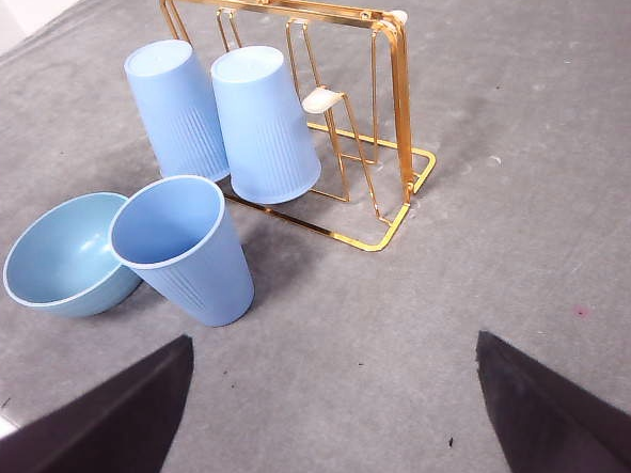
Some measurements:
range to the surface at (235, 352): 380mm
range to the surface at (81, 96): 682mm
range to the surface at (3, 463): 72mm
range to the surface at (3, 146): 643mm
